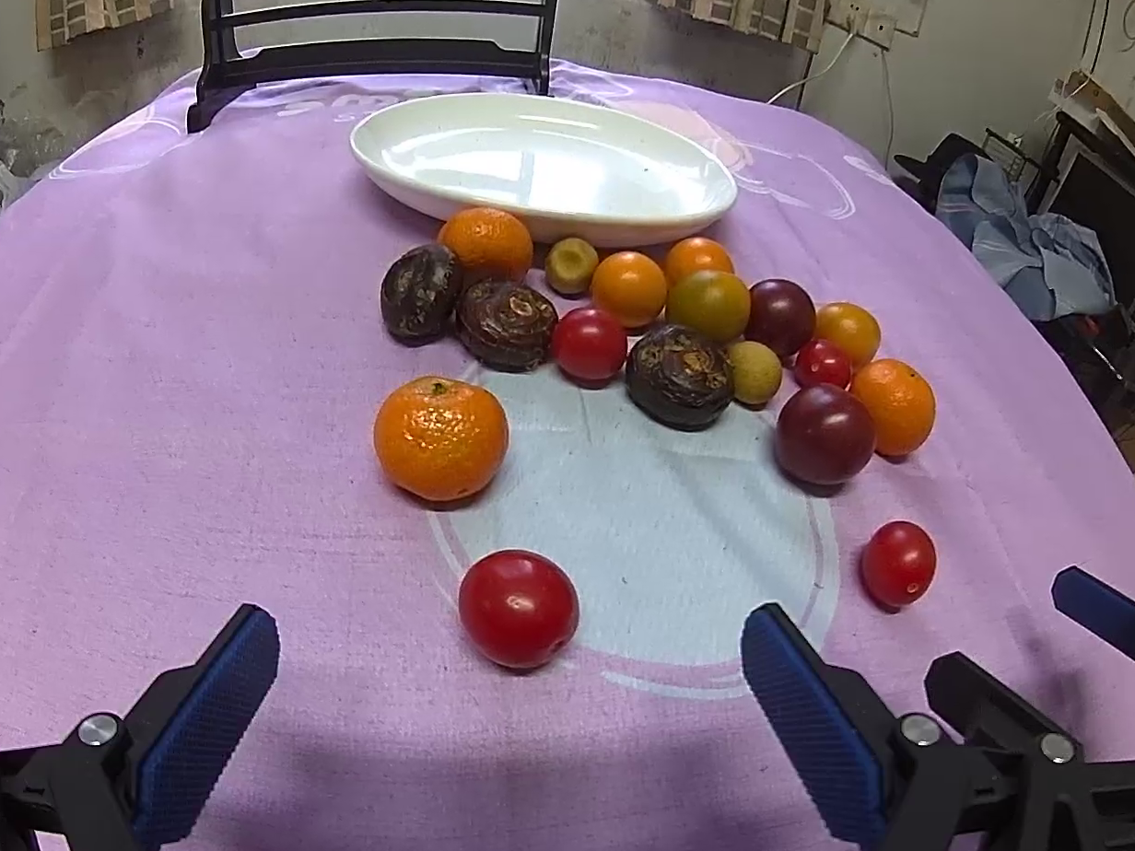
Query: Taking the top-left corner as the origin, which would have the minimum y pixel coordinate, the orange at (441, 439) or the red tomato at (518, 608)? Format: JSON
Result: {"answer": "the orange"}
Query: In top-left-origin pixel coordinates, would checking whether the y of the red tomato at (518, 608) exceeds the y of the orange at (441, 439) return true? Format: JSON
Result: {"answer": "yes"}
